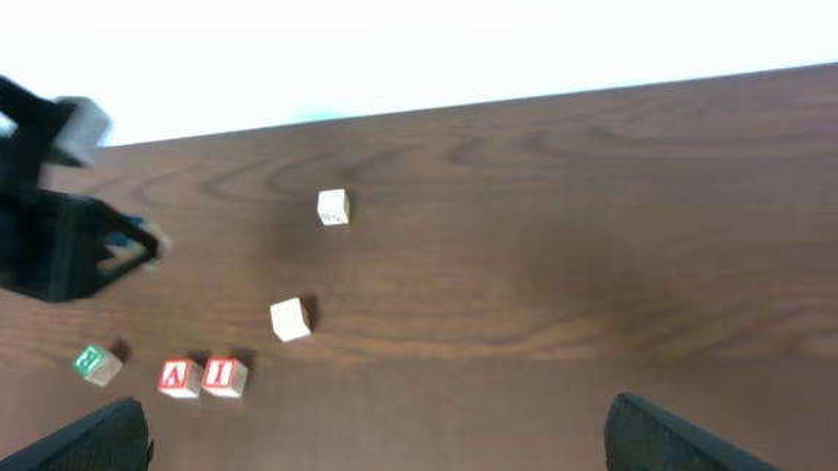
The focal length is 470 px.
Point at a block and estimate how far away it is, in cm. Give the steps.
Pixel: (225, 371)
Edge pixels: (206, 372), (245, 381)
Apparent span = √((245 - 206)² + (381 - 372)²) = 40 px
Real span ≈ 3.9 cm
Distance = focal length × real span / apparent span = 470 × 3.9 / 40 = 45.8 cm
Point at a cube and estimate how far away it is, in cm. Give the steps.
Pixel: (288, 311)
Edge pixels: (283, 301), (295, 338)
Apparent span = √((295 - 283)² + (338 - 301)²) = 39 px
Real span ≈ 4.0 cm
Distance = focal length × real span / apparent span = 470 × 4.0 / 39 = 48.2 cm
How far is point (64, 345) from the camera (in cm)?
55.0
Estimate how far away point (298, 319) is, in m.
0.473
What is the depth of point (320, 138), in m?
0.646
